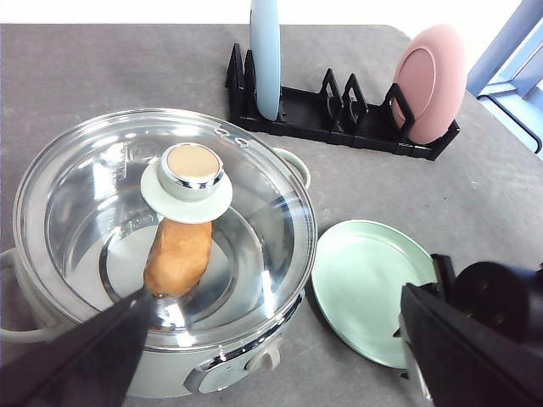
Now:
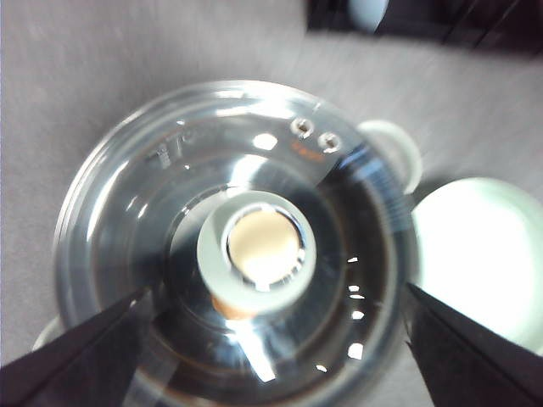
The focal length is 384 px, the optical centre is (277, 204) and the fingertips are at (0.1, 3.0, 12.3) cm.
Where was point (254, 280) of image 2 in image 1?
[187, 180]
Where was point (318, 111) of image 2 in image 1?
[232, 125]
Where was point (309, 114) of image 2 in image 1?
[225, 125]
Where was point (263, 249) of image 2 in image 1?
[192, 164]
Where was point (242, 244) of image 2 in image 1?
[176, 161]
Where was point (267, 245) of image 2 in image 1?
[196, 162]
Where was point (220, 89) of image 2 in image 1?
[161, 109]
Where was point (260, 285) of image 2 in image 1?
[191, 183]
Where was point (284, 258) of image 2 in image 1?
[208, 170]
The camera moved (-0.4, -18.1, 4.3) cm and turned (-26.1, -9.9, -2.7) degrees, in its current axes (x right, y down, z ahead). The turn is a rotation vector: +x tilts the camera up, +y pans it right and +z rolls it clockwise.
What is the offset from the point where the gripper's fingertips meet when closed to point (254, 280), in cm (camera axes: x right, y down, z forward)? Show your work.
Match in image 1: (187, 180)
Lens distortion: small
Without the rotation = (187, 180) rotated by (26.1, 9.9, 2.7) degrees = (254, -15)
Disparity in y = -15 - 280 = -295 px
Pixels from centre = -15 - 204 = -219 px
Depth = (focal length × move down - pixels from centre × move ahead) / disparity = (384 × (-18.1) - (-219) × 4.3) / (-295) = (-6950.4 - (-941.7)) / (-295) = -6008.7 / (-295) = 20.4 cm
Right of the camera = (x - centre x) × depth / focal length = (254 - 277) × 20.4 / 384 = -1.2 cm
Down from the camera = (y - centre y) × depth / focal length = (280 - 204) × 20.4 / 384 = 4.0 cm
From the fingertips = (right, down, depth) - fingertips = (-1.2, 4.0, 20.4) - (0.1, 3.0, 12.3) = (-1.3, 1.0, 8.1) cm
Is that point where the fingertips would close? no
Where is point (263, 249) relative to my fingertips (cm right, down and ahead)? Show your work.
Match in image 1: (192, 164)
Lens distortion: small
Without the rotation = (192, 164) rotated by (26.1, 9.9, 2.7) degrees = (259, -36)
Disparity in y = -36 - 249 = -285 px
Pixels from centre = -36 - 204 = -240 px
Depth = (focal length × move down - pixels from centre × move ahead) / disparity = (384 × (-18.1) - (-240) × 4.3) / (-285) = (-6950.4 - (-1032)) / (-285) = -5918.4 / (-285) = 20.8 cm
Right of the camera = (x - centre x) × depth / focal length = (263 - 277) × 20.8 / 384 = -0.8 cm
Down from the camera = (y - centre y) × depth / focal length = (249 - 204) × 20.8 / 384 = 2.4 cm
From the fingertips = (right, down, depth) - fingertips = (-0.8, 2.4, 20.8) - (0.1, 3.0, 12.3) = (-0.9, -0.6, 8.5) cm
Is that point where the fingertips would close? no
